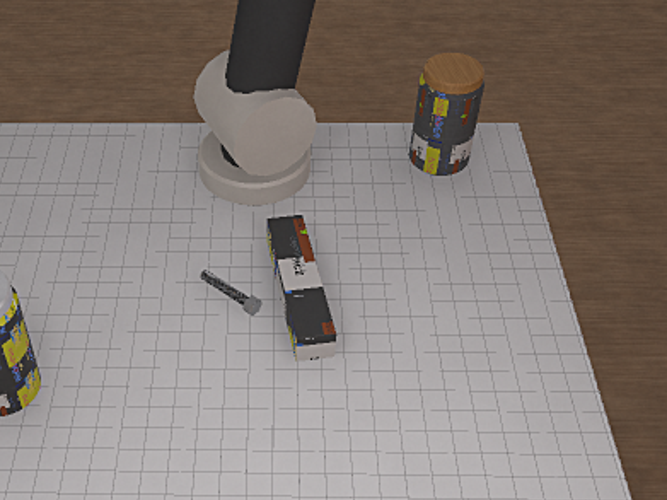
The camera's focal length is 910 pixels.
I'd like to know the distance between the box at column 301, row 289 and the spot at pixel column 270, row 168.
194 mm
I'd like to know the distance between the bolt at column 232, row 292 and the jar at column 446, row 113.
340 mm
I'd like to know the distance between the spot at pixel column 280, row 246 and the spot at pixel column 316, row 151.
230 mm
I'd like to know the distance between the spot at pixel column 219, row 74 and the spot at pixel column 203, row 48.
1824 mm
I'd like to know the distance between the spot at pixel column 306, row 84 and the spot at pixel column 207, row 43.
378 mm
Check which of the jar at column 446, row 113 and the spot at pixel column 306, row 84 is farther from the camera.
the spot at pixel column 306, row 84
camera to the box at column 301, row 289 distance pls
976 mm
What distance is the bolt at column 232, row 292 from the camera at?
1000 mm
